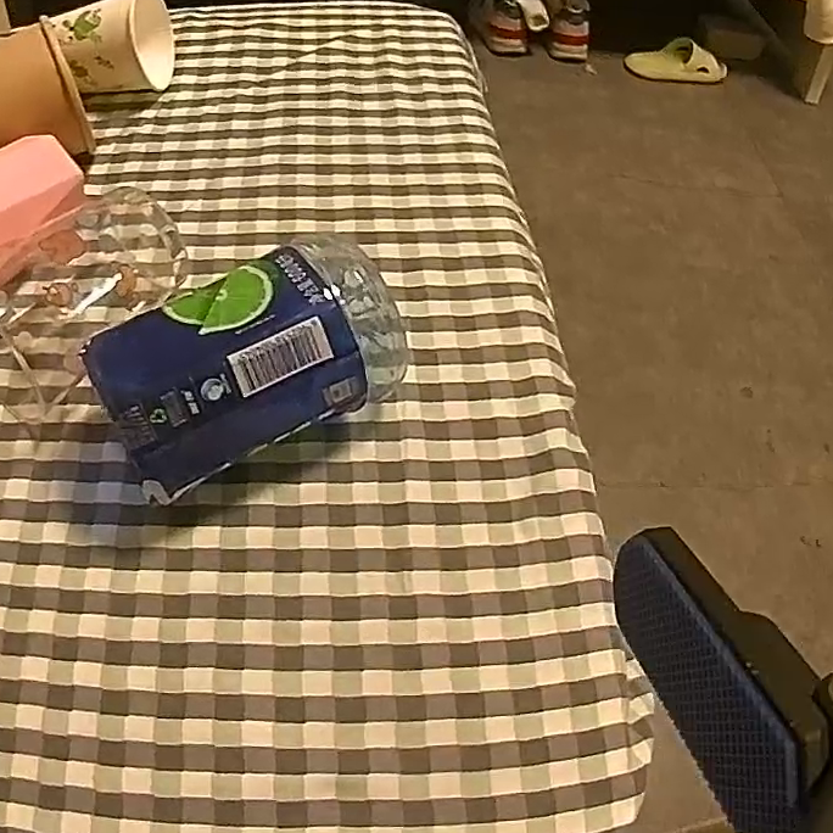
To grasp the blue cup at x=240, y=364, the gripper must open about 61 millimeters.
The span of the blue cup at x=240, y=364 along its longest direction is 109 millimeters.
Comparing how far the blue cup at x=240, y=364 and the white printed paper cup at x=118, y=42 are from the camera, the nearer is the blue cup.
